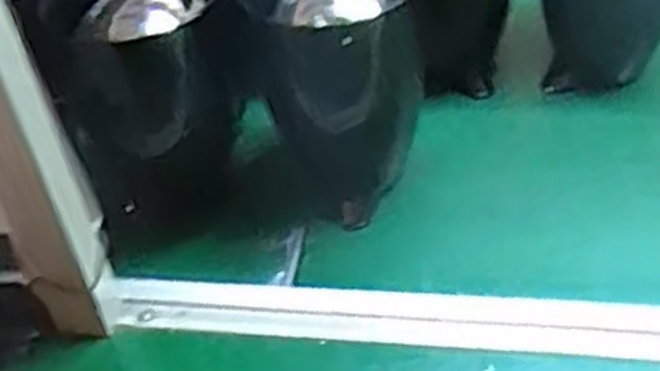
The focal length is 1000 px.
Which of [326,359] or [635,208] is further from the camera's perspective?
[635,208]

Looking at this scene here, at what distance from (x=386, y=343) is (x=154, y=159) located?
24.1cm

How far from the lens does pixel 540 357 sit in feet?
2.21

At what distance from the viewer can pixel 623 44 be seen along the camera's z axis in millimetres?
814

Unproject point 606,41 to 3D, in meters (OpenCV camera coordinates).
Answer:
(0.227, -0.118, 0.815)

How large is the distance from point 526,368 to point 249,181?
27.2 centimetres

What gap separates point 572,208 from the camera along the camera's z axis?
764 millimetres

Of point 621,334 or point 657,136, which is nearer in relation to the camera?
point 621,334

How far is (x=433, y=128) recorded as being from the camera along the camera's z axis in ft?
2.71

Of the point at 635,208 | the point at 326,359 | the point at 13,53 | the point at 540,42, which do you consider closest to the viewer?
the point at 13,53

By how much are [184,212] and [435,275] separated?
212mm

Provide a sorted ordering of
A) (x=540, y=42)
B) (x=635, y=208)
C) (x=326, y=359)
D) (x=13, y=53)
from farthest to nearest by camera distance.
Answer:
(x=540, y=42) → (x=635, y=208) → (x=326, y=359) → (x=13, y=53)

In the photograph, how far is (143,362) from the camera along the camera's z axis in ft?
2.33

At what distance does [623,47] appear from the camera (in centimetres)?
81.5

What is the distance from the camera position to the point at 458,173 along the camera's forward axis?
0.81m

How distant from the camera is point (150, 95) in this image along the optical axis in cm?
75.2

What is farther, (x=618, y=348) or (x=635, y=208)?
(x=635, y=208)

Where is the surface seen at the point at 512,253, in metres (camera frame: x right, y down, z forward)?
(0.137, 0.050, 0.744)

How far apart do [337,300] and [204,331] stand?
9.8cm

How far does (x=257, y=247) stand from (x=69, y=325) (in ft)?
0.48

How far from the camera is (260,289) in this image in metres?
0.74

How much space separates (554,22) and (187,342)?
41.3cm

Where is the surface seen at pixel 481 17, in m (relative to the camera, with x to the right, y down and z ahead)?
(0.131, -0.145, 0.862)
